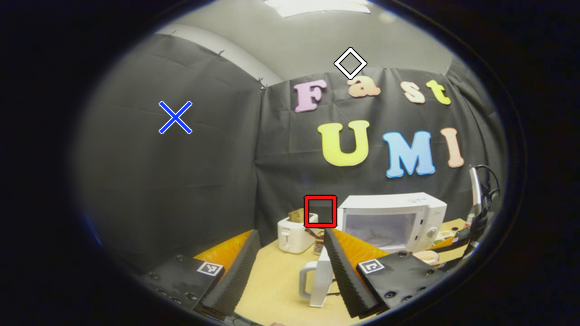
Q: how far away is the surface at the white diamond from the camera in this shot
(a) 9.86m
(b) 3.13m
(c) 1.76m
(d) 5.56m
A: c
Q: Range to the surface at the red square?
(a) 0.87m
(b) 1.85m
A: a
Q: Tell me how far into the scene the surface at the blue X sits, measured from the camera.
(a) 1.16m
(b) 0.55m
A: b
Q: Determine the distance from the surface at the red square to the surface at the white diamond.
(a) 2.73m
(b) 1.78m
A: a
